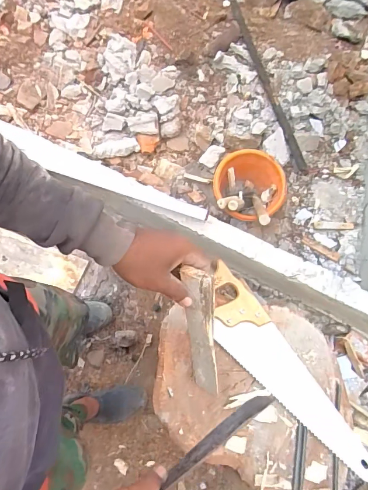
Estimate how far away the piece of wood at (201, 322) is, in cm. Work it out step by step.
Edges: (195, 268), (212, 394)
Real size ≈ 20.6 cm
Apparent size = √((212 − 195)² + (394 − 268)²) = 127 px
Focal length ≈ 360 px
Distance from the camera = focal length × real size ÷ apparent size = 360 × 20.6 ÷ 127 = 58.4 cm
